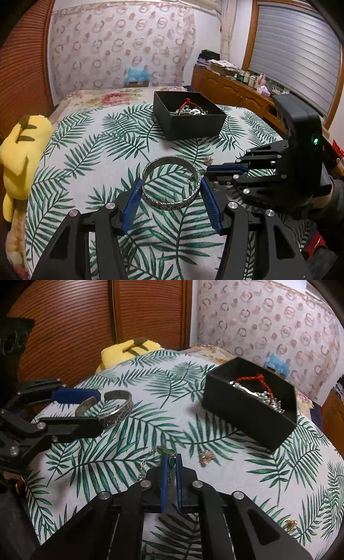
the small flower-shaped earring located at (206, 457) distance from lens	141 mm
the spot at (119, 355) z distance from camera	520 mm
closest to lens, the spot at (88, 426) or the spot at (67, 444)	the spot at (88, 426)
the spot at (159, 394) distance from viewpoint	218 mm
